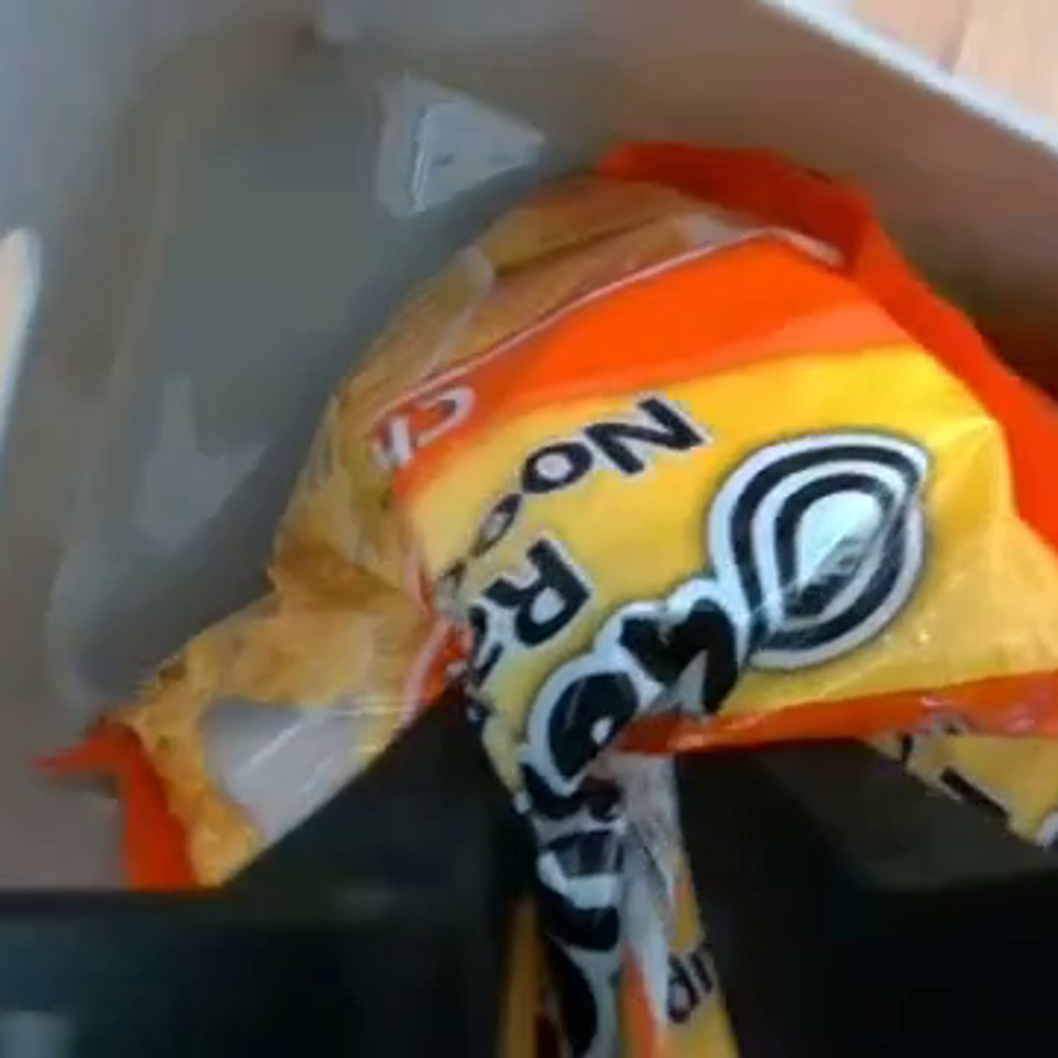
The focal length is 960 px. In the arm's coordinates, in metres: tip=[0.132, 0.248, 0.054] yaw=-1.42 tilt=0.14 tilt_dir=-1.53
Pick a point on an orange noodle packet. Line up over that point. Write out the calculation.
Orange noodle packet: at (739, 589)
Going straight down, the gripper lands at: (594, 691)
Error right in the image ≈ 0.004 m
Error up in the image ≈ 0.027 m
Image right, in the arm's axes = (cos(yaw), sin(yaw)) = (cos(-1.42), sin(-1.42)) = (0.150, -0.989)
Image up, in the arm's axes = (-sin(yaw), cos(yaw)) = (0.989, 0.150)
Move = error right × image right + error up × image up = 0.004 × (0.150, -0.989) + 0.027 × (0.989, 0.150) = (0.027, 0.000) m
New position = tip + move = (0.132, 0.248) + (0.027, 0.000) = (0.159, 0.248) m
Length of the move = √(0.027² + 0.000²) = 0.027 m
Already lined up (within 0.02 m)? 0.027 ≥ 0.02, so no
